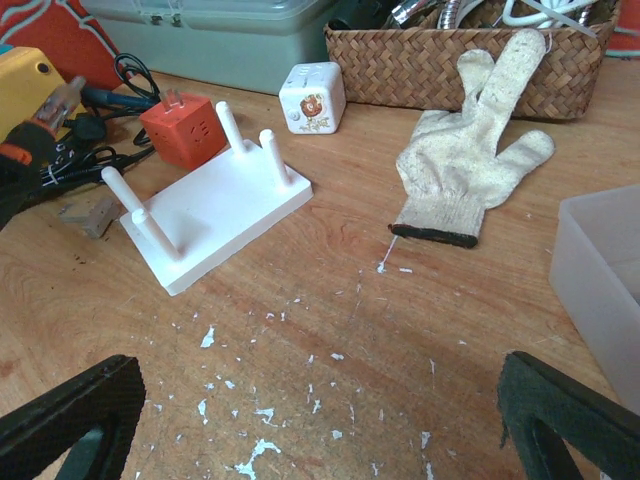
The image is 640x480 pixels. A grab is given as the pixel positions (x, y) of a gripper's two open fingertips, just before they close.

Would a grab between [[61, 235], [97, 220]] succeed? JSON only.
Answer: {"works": false, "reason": "finger_hits_object"}

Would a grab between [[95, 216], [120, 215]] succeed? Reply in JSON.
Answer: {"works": true}

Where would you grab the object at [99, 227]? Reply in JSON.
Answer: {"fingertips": [[83, 253], [124, 191]]}

